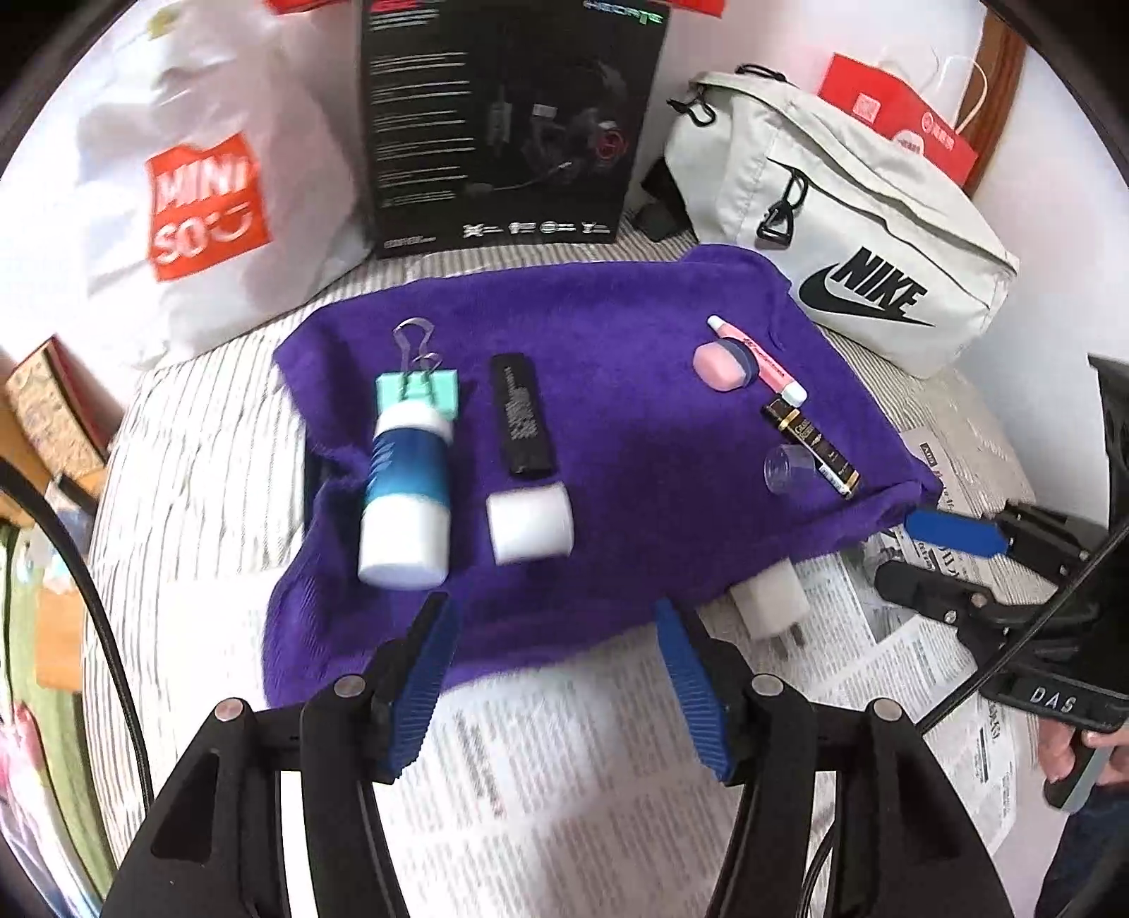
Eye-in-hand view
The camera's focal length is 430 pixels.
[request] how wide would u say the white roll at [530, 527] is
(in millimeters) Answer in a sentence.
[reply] From the image, the width of the white roll at [530, 527] is estimated at 33 mm.
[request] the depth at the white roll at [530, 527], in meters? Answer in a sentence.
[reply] The distance between the lens and the white roll at [530, 527] is 0.168 m.
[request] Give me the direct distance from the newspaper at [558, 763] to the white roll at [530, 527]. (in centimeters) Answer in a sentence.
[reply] The newspaper at [558, 763] and the white roll at [530, 527] are 9.8 cm apart.
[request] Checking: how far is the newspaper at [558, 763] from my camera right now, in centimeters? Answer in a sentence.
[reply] The newspaper at [558, 763] has a depth from the camera of 15.1 cm.
